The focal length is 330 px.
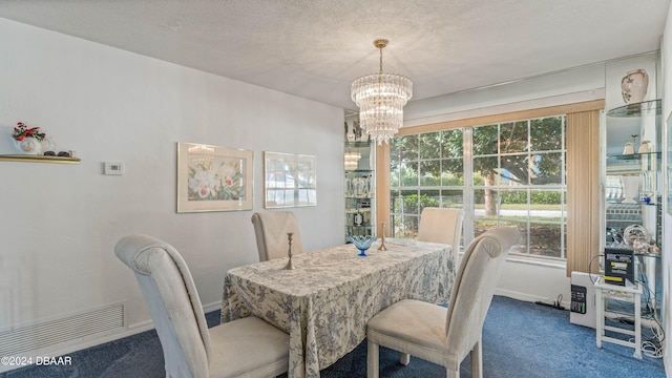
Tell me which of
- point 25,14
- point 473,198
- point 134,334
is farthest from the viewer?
point 473,198

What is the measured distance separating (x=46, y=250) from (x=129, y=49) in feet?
5.65

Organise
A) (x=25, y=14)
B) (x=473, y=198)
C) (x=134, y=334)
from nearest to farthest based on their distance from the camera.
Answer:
(x=25, y=14), (x=134, y=334), (x=473, y=198)

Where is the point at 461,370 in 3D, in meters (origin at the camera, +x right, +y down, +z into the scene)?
(0.87, 1.26, 2.30)

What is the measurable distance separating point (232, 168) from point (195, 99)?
2.52 feet

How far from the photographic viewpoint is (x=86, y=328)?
2.62 m

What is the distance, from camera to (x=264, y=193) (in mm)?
3822

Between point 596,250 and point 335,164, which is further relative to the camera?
point 335,164

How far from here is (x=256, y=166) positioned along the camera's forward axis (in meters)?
3.76

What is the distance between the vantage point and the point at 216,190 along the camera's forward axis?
11.1 feet

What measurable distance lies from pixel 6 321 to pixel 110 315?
623 mm

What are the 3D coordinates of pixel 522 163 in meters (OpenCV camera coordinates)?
(2.21, -0.30, 3.93)

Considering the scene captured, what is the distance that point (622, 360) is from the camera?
2422 mm

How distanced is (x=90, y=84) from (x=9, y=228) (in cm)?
121

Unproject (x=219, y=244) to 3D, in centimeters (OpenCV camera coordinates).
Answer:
(-120, 57, 344)

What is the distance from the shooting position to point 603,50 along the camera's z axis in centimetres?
284

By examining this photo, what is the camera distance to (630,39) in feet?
8.63

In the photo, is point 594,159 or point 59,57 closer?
point 59,57

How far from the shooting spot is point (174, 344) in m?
1.43

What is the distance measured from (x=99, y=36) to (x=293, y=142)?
2.14 metres

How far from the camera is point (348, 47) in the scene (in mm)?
2744

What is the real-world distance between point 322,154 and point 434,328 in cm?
302

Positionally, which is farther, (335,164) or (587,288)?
(335,164)
